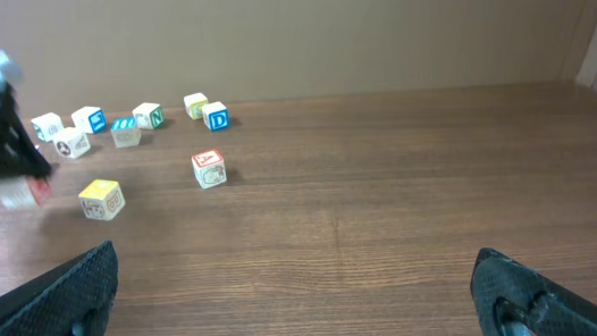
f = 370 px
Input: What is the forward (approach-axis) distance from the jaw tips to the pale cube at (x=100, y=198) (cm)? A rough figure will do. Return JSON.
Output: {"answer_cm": 24}
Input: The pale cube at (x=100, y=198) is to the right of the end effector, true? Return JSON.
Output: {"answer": false}
